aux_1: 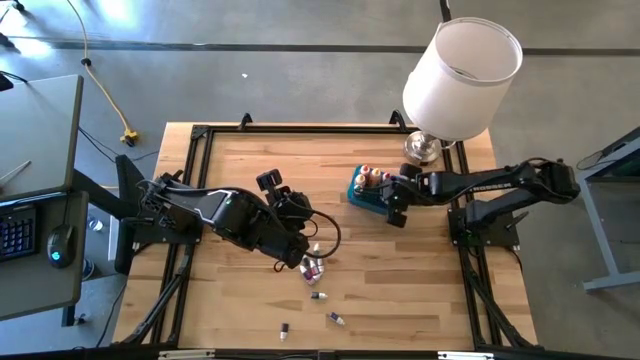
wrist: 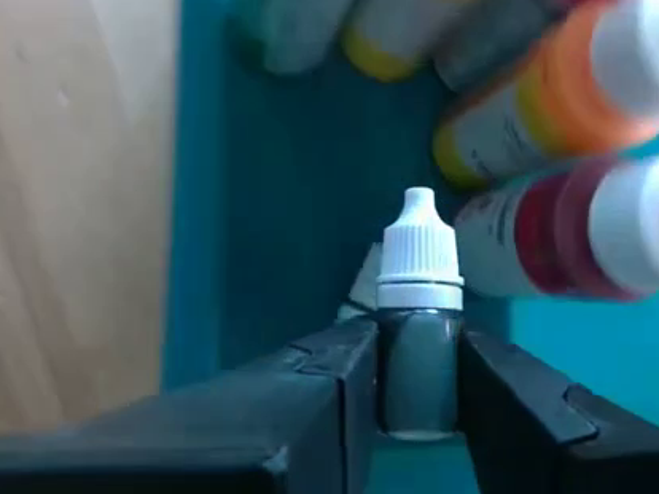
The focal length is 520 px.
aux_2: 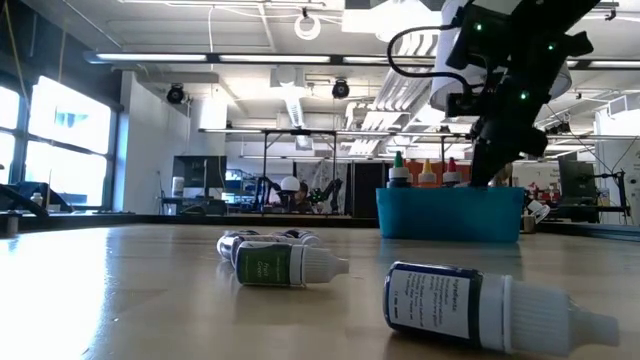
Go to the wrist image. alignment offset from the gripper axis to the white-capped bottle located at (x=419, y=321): 0 cm left and 1 cm up
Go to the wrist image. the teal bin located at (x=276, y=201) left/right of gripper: left
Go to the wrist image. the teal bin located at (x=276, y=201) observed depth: 17 cm
